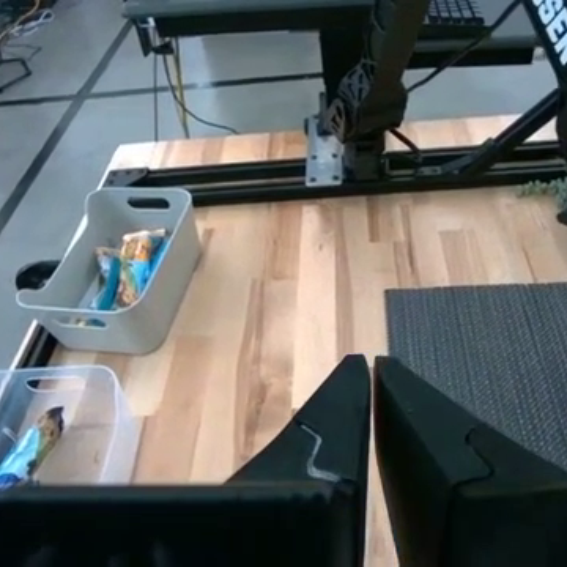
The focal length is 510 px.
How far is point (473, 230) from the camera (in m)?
0.63
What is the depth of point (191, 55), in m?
3.09
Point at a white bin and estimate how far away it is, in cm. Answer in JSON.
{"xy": [126, 331], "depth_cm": 51.8}
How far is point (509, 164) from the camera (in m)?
0.69
